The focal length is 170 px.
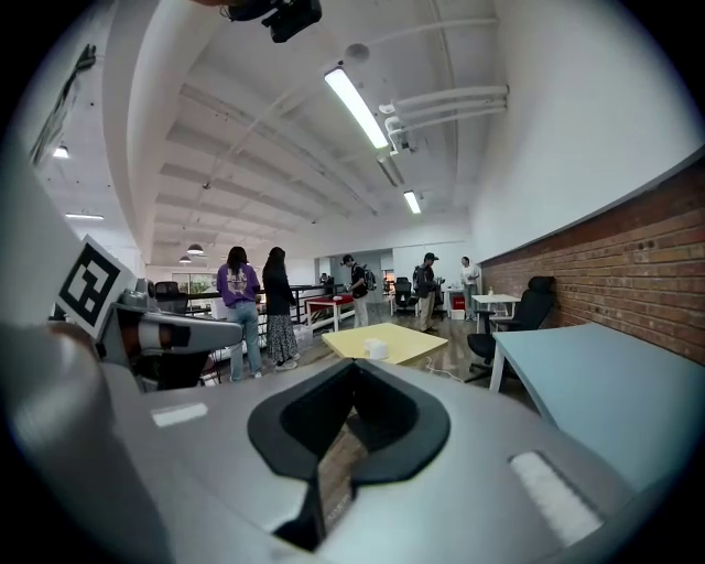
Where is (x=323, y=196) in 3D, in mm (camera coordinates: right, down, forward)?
(-1032, -2442, 4654)

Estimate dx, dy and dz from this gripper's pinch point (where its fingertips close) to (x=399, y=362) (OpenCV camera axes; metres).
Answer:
(0.201, 0.345, 0.602)

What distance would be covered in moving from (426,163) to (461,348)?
2845mm

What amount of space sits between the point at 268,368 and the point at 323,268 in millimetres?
4679

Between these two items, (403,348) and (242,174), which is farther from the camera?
(242,174)

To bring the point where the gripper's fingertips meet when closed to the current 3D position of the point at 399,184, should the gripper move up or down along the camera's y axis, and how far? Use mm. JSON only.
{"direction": "up", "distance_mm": 1760}

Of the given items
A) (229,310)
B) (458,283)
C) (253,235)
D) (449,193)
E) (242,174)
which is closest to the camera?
(229,310)

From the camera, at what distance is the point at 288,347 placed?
6.241 feet

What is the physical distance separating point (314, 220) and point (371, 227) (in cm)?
239.6

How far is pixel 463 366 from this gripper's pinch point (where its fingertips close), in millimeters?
2293

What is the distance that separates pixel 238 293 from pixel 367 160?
3.243 meters

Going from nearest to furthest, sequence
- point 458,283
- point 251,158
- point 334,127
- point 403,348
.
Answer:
point 403,348 < point 334,127 < point 251,158 < point 458,283

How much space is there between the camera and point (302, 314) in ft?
11.538

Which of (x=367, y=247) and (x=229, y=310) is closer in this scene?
(x=229, y=310)

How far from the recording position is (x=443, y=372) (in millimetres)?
1639

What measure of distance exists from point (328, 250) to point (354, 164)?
13.174 feet

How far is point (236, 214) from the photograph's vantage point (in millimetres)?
4880

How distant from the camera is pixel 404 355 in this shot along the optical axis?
77.9 cm

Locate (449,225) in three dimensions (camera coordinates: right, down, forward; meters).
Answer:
(2.832, -1.600, 4.572)

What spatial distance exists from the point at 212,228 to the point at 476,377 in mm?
8762

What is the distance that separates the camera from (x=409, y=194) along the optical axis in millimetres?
3225

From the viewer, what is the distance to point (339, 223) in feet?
21.291

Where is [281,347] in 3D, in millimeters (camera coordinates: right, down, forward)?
(-945, 873, 1862)

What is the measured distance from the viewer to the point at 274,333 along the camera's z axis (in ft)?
6.139

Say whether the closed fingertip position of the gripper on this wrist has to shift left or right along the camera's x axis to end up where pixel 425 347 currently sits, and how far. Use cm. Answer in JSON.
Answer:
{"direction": "right", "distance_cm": 39.1}

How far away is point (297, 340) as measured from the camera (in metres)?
2.612

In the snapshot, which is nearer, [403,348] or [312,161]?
[403,348]
